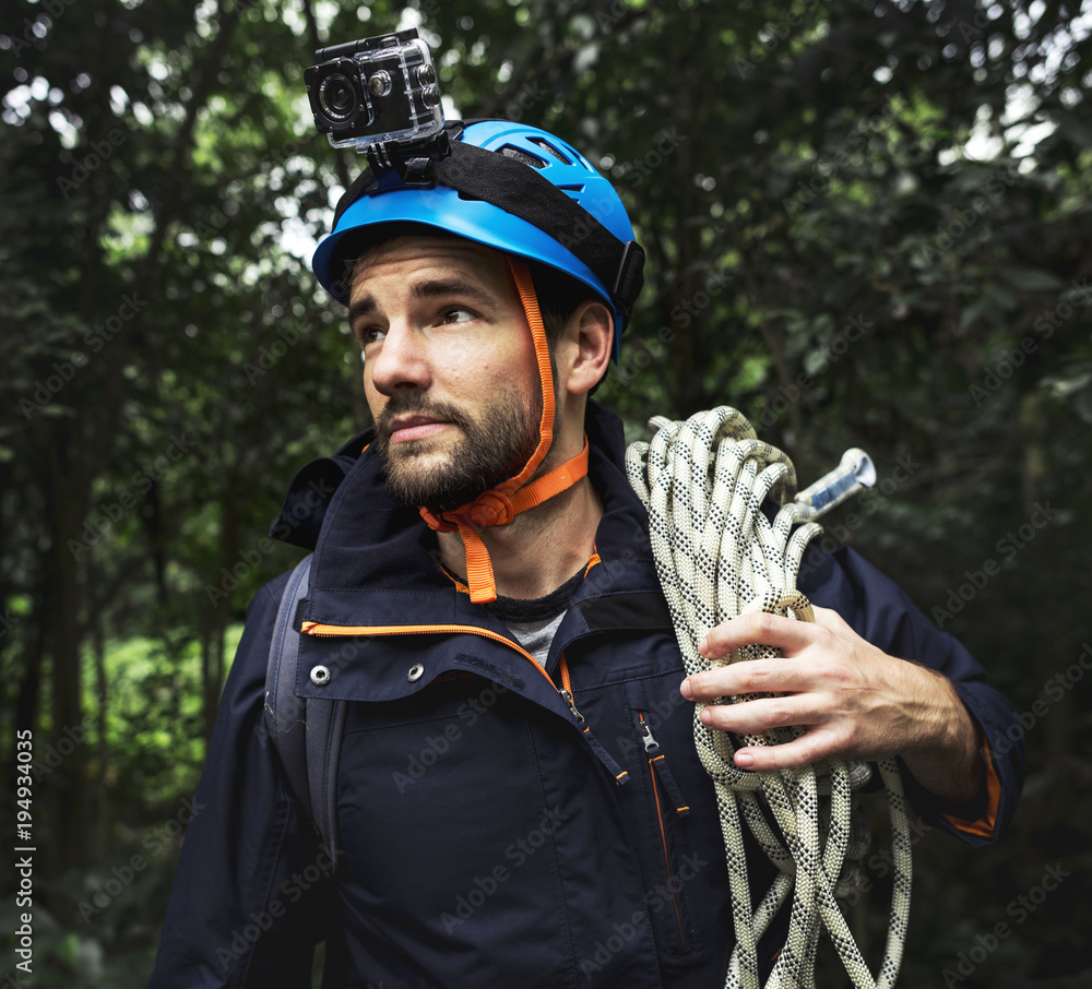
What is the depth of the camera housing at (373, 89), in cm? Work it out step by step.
Endpoints: (311, 106), (437, 79)
Real size: about 7.9 cm
Apparent size = sqrt((437 - 311)^2 + (106 - 79)^2) = 129 px
Focal length: about 1370 px
Depth = focal length * real size / apparent size = 1370 * 7.9 / 129 = 83.9 cm
